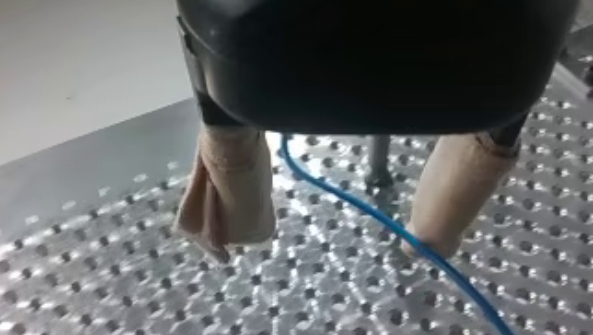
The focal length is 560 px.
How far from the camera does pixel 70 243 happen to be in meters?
0.298

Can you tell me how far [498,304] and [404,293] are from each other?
0.045 m

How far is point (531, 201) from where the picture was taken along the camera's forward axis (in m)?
0.302

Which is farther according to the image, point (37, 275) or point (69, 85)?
point (69, 85)

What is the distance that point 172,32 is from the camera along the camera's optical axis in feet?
1.358

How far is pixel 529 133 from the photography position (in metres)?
0.334

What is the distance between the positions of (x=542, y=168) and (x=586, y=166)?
2.5 cm

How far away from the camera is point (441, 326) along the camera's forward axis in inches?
10.16

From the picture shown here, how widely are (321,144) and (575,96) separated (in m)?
0.166

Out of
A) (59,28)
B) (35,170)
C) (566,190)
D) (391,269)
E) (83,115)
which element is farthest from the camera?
(59,28)

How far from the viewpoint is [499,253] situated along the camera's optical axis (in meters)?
0.282

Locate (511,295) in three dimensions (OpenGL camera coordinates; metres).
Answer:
(0.104, -0.062, -0.266)

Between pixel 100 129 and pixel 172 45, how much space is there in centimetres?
8.9

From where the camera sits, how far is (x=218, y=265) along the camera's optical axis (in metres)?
0.286

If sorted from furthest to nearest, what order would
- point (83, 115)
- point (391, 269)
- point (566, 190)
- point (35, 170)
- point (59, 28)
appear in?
point (59, 28)
point (83, 115)
point (35, 170)
point (566, 190)
point (391, 269)

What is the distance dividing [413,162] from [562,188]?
8.3 centimetres

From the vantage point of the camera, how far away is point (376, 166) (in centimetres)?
30.7

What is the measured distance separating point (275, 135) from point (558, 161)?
6.55 inches

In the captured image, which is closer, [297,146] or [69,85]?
[297,146]

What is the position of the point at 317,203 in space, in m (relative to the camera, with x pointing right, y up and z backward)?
(0.012, -0.020, -0.310)

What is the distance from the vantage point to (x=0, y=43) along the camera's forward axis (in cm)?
41.4

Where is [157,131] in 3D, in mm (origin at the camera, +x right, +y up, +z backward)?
(-85, 22, -348)
